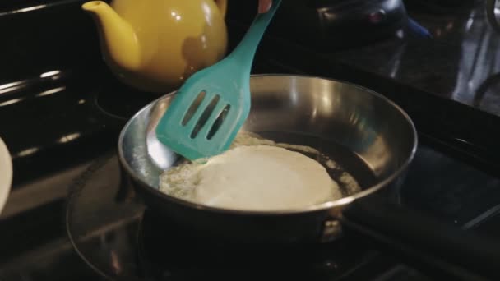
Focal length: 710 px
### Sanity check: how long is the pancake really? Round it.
16 centimetres.

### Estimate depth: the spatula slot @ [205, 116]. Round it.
72 centimetres.

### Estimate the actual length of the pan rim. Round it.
21 centimetres.

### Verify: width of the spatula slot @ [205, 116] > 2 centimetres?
No.

